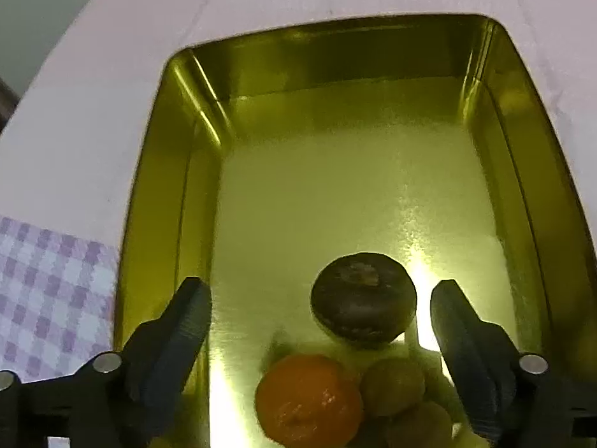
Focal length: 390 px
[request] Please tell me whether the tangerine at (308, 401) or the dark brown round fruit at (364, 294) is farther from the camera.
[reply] The dark brown round fruit.
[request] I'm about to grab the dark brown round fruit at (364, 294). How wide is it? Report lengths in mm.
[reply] Approx. 40 mm.
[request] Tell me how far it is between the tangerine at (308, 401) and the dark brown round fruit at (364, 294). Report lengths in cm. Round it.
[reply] Approx. 4 cm.
